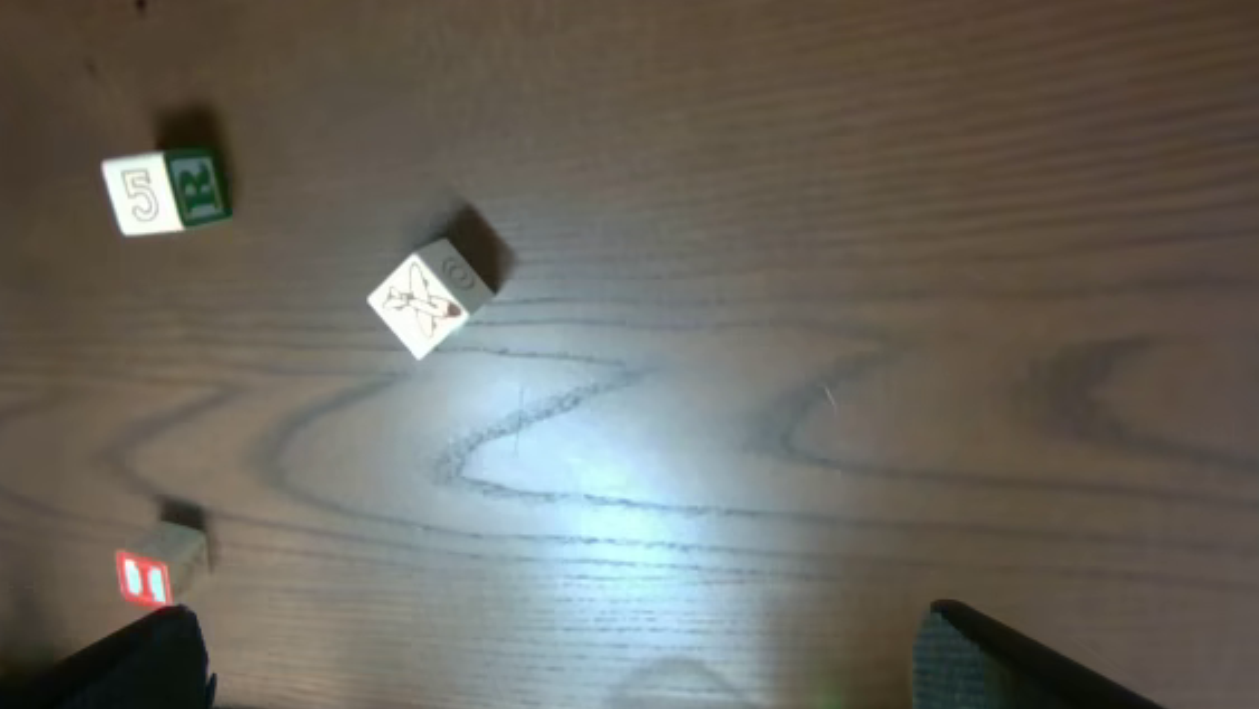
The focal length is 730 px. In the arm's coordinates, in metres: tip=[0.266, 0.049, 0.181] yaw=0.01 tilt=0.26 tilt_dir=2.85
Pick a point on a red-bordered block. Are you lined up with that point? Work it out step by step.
Red-bordered block: at (144, 582)
Spot straight below the gripper: (678, 310)
Error right in the image ≈ -0.254 m
Error up in the image ≈ -0.149 m
Image right, in the arm's axes = (cos(yaw), sin(yaw)) = (cos(0.01), sin(0.01)) = (1.000, 0.010)
Image up, in the arm's axes = (-sin(yaw), cos(yaw)) = (-0.010, 1.000)
Move = error right × image right + error up × image up = -0.254 × (1.000, 0.010) + (-0.149) × (-0.010, 1.000) = (-0.253, -0.152) m
Target = tip + move = (0.266, 0.049) + (-0.253, -0.152) = (0.013, -0.103) m
Distance to move = √((-0.253)² + (-0.152)²) = 0.295 m
Lined up (within 0.02 m)? 0.295 ≥ 0.02, so no
